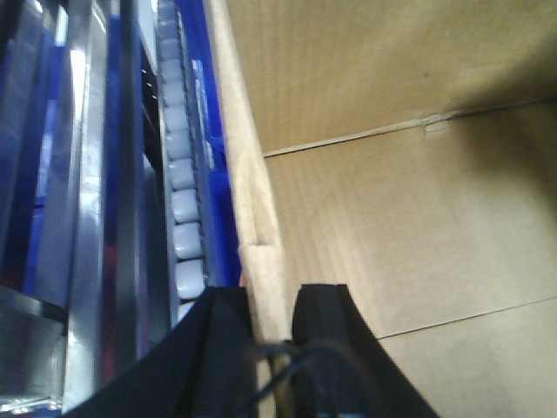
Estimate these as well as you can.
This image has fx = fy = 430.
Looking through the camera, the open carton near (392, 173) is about 33.3 cm away.
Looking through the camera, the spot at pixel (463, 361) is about 28.1 cm away.
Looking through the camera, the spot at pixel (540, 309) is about 29.2 cm away.
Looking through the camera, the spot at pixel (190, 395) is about 7.3 cm away.
